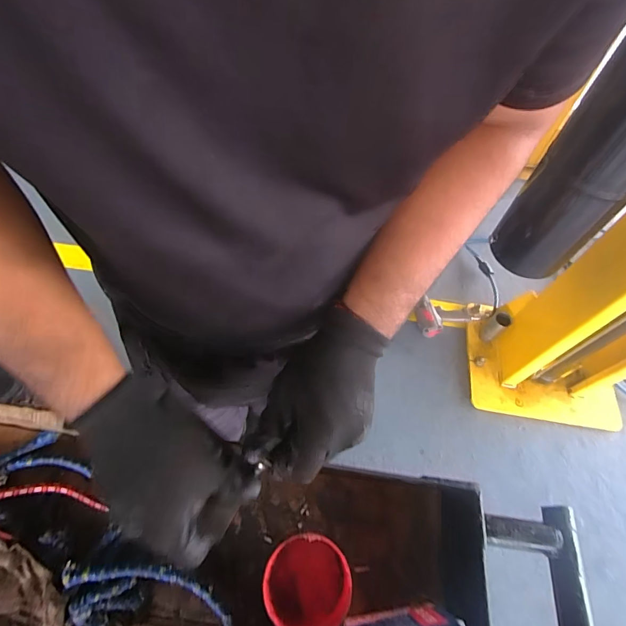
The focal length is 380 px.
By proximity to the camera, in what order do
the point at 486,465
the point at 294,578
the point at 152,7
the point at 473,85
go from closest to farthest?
the point at 152,7 → the point at 473,85 → the point at 294,578 → the point at 486,465

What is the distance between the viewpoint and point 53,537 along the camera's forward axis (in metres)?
0.324

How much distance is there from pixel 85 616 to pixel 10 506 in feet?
0.379

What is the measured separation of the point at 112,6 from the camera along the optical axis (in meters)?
0.135

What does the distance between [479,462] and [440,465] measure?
5.35 inches

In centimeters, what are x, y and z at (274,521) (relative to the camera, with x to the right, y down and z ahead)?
(-3.6, 19.4, 34.9)

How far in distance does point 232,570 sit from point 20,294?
0.924ft

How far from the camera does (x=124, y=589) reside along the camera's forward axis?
0.315 meters

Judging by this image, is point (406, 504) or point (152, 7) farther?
point (406, 504)

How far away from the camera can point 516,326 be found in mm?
1247

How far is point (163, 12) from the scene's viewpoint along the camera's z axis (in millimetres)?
139

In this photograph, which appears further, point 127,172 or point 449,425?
point 449,425

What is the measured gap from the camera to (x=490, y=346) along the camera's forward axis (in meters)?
1.418

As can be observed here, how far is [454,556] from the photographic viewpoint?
1.078 feet

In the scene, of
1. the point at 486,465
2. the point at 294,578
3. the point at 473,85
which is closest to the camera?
the point at 473,85

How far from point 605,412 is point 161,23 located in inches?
66.54

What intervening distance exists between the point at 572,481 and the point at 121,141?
157.3 cm

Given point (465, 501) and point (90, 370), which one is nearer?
point (90, 370)

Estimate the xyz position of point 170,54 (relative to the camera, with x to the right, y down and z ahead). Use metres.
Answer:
(-0.057, -0.103, 0.151)

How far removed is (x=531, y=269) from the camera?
34.97 inches

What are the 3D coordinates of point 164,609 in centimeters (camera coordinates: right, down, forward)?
(-12.4, 24.9, 31.6)

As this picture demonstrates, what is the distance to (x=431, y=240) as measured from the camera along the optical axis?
1.020 feet

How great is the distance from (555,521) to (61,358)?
442 mm
